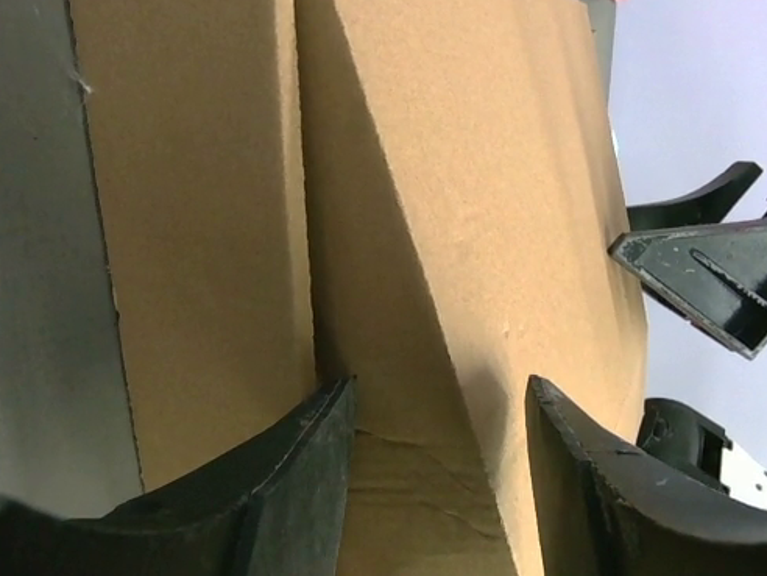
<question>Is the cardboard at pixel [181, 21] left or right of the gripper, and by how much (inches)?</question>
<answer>left 2.1</answer>
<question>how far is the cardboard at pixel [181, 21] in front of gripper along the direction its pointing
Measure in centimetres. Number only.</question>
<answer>4.6</answer>
